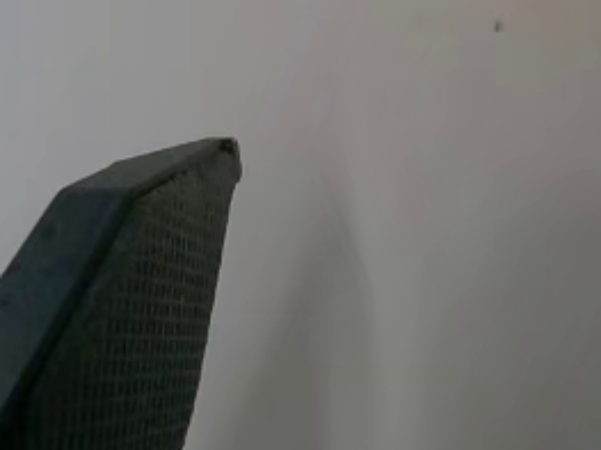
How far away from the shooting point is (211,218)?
0.100 meters

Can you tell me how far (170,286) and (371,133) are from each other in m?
0.065

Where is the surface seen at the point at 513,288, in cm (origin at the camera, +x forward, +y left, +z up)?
(12.3, -2.9, -0.9)

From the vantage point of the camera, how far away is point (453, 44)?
0.155 m

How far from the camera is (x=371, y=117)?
0.482 feet

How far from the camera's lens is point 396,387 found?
119mm

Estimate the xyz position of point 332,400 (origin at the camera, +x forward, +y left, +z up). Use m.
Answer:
(0.120, -0.004, -0.022)

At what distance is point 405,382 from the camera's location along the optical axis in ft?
0.390

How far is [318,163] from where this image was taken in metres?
0.143

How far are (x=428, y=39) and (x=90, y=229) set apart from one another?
9.6 centimetres

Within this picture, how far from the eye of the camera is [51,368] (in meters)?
0.066

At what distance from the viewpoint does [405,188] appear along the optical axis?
13.6cm

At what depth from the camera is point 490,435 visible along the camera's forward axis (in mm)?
112

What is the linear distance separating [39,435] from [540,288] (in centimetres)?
7.5

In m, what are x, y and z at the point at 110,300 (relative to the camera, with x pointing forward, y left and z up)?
(0.073, 0.014, -0.006)
